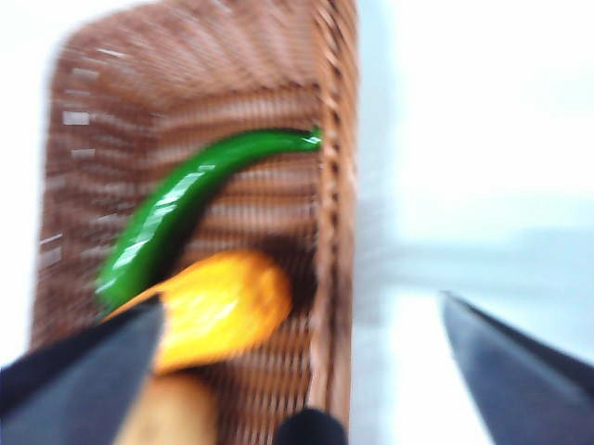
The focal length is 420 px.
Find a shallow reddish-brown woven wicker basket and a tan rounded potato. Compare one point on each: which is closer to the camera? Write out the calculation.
Shallow reddish-brown woven wicker basket: at (160, 79), depth ≈ 25.9 cm
Tan rounded potato: at (174, 410), depth ≈ 5.4 cm
Depths: 5.4 < 25.9
Closer: tan rounded potato
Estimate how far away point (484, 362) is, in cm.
8.5
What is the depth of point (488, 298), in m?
0.202
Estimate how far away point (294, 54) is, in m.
0.219
